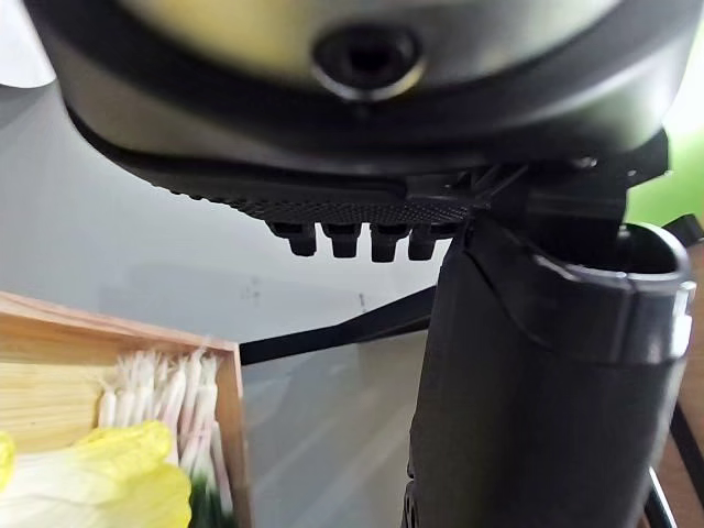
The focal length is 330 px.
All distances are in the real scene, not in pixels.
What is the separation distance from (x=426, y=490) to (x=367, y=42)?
0.080 metres

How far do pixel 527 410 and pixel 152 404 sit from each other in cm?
43.6

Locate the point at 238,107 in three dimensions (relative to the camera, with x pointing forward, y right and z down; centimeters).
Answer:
(4.5, -1.8, -2.4)

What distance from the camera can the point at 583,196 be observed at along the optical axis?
0.052 meters

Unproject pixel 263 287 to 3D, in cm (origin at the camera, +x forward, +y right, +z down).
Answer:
(68.5, -21.7, 0.8)

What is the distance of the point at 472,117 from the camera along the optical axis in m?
0.044

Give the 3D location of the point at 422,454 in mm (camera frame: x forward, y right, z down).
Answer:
(72, 12, 37)

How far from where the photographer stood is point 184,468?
0.395m

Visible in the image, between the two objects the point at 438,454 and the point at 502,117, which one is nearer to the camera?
the point at 502,117

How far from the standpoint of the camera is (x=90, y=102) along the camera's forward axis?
46mm

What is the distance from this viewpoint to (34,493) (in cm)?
20.0

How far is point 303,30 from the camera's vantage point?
39 millimetres

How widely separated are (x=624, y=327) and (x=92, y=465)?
0.338 meters

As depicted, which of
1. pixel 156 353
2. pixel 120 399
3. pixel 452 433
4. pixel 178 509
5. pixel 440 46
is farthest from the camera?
pixel 156 353

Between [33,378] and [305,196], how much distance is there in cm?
34.6

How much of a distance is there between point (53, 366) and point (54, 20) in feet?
1.177

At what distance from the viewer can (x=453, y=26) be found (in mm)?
38

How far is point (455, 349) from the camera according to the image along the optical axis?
62 millimetres

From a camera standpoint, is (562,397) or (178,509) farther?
(178,509)

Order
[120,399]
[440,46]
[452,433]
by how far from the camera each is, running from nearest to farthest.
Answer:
[440,46] < [452,433] < [120,399]

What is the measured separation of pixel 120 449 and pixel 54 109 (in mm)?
895

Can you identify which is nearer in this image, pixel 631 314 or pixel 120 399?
pixel 631 314

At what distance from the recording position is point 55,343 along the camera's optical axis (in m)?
0.289
